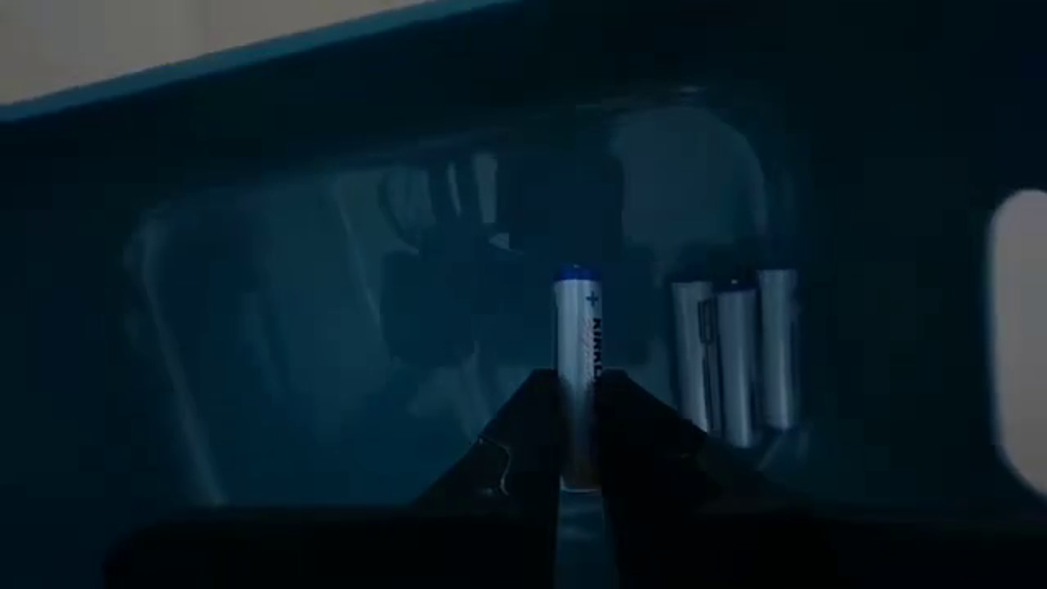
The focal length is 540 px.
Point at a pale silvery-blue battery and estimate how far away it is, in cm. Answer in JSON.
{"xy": [576, 352], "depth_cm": 9.9}
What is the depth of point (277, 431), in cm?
15.3
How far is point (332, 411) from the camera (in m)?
0.15
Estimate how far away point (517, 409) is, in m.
0.08
